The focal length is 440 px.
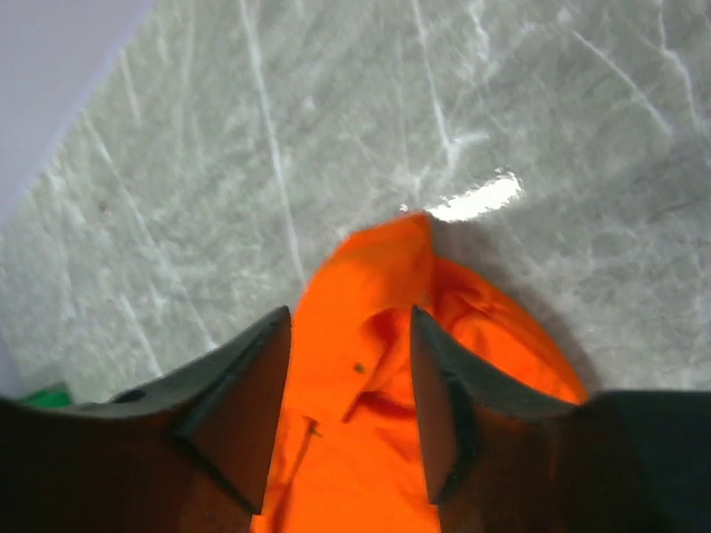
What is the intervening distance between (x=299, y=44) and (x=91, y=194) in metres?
0.303

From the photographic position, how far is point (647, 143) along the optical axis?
0.172 metres

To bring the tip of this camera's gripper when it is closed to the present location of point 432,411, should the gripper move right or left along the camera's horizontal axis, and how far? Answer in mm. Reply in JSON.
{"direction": "right", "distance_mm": 21}

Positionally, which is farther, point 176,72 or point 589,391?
point 176,72

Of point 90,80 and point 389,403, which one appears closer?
point 389,403

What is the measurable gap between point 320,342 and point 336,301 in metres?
0.033

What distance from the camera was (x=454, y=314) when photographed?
0.219m

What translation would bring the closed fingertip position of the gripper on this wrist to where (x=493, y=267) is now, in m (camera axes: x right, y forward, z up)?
(0.070, 0.070, 0.017)

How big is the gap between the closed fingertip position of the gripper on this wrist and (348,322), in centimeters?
8.4

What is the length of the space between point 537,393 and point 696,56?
155 mm

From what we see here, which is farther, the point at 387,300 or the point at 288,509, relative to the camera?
the point at 288,509

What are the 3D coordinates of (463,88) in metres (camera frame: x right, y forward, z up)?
(0.047, 0.206, 0.084)

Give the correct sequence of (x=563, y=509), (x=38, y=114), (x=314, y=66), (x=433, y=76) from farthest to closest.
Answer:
(x=38, y=114) > (x=314, y=66) > (x=433, y=76) > (x=563, y=509)

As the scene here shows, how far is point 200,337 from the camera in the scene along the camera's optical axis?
38.6 centimetres

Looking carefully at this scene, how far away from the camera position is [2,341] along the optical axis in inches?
28.76

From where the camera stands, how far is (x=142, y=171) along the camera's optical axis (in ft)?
1.222

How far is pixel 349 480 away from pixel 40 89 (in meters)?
0.407

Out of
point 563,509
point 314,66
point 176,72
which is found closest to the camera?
point 563,509

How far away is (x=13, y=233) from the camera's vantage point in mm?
581

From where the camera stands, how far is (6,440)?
0.122ft

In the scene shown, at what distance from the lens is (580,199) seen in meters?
0.190

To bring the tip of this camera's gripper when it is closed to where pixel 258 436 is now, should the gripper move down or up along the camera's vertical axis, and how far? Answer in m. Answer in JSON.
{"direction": "down", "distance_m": 0.024}

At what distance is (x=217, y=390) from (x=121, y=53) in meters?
0.372

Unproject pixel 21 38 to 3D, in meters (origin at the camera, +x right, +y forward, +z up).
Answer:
(-0.246, 0.310, 0.162)

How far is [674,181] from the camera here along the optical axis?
0.170 m

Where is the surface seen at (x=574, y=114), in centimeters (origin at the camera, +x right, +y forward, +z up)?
(8.9, 18.3, 6.3)

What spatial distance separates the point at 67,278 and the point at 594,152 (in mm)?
567
